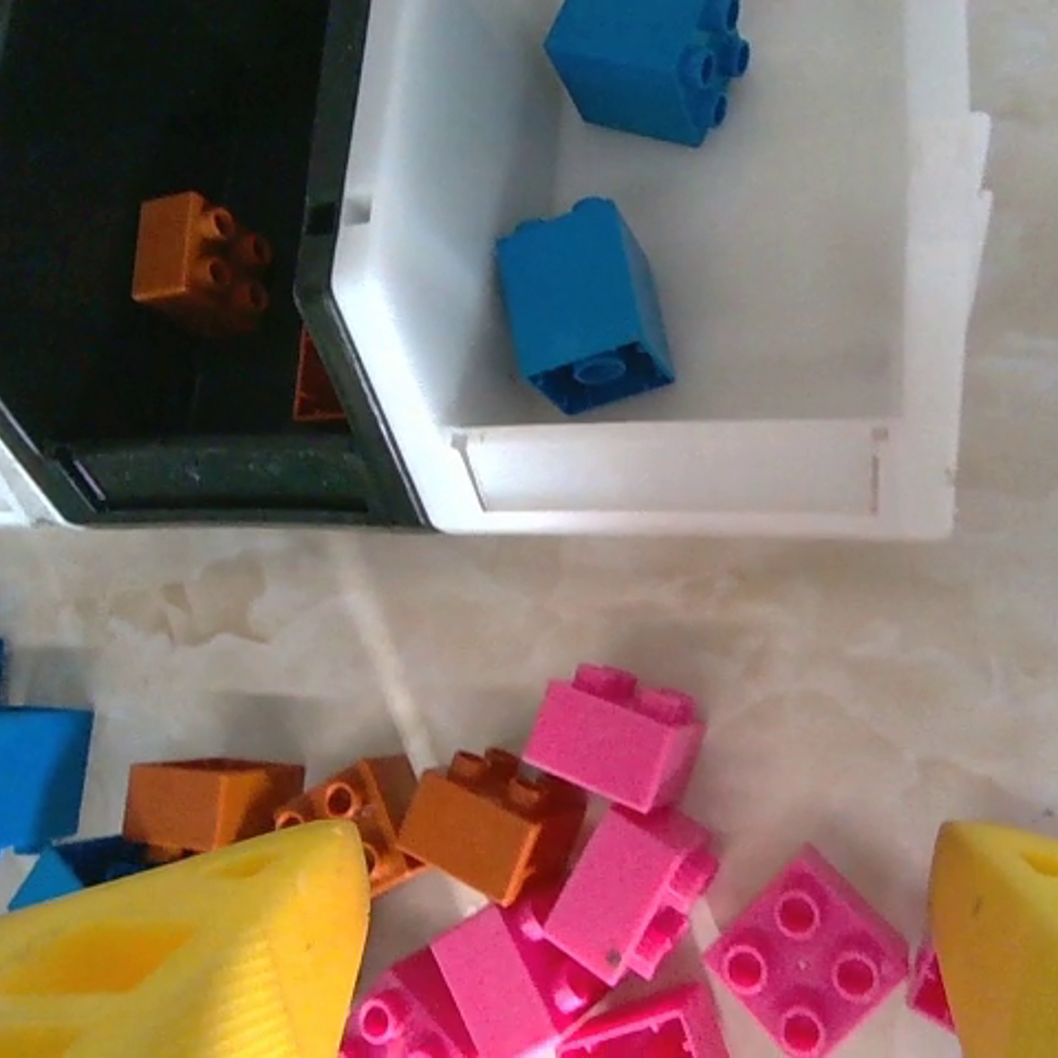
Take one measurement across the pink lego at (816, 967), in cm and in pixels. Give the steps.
Physical size ≈ 3.1 cm
Opposite edges: (752, 903), (864, 1015)
Size in pixels = √((864 − 752)² + (1015 − 903)²) = 158 px
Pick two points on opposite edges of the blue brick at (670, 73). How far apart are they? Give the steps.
Physical size ≈ 4.9 cm
Opposite edges: (558, 73), (741, 73)
Size in pixels = 741 − 558 = 183 px
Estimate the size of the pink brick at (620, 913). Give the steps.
Physical size ≈ 3.9 cm
Opposite edges: (590, 970), (676, 811)
Size in pixels = √((676 − 590)² + (970 − 811)²) = 181 px
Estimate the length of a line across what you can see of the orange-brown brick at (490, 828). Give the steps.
Physical size ≈ 2.6 cm
Opposite edges: (464, 880), (519, 772)
Size in pixels = √((519 − 464)² + (880 − 772)²) = 121 px
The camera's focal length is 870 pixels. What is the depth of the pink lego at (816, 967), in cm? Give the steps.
Depth = focal length × physical size ÷ size in pixels = 870 × 3.1 ÷ 158 = 17.1 cm
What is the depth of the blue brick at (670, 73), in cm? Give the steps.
Depth = focal length × physical size ÷ size in pixels = 870 × 4.9 ÷ 183 = 23.3 cm
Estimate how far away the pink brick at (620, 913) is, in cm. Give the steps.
Depth = focal length × physical size ÷ size in pixels = 870 × 3.9 ÷ 181 = 18.7 cm
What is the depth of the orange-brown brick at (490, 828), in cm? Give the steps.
Depth = focal length × physical size ÷ size in pixels = 870 × 2.6 ÷ 121 = 18.7 cm
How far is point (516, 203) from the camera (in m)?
0.228
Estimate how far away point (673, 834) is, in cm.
19.1
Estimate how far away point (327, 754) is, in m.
0.246
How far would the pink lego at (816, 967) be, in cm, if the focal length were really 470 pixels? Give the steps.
Depth = focal length × physical size ÷ size in pixels = 470 × 3.1 ÷ 158 = 9.2 cm
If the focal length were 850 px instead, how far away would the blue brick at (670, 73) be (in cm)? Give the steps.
Depth = focal length × physical size ÷ size in pixels = 850 × 4.9 ÷ 183 = 22.8 cm
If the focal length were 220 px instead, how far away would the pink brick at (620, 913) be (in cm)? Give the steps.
Depth = focal length × physical size ÷ size in pixels = 220 × 3.9 ÷ 181 = 4.7 cm
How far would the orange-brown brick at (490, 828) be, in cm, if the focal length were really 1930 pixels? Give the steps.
Depth = focal length × physical size ÷ size in pixels = 1930 × 2.6 ÷ 121 = 41.5 cm
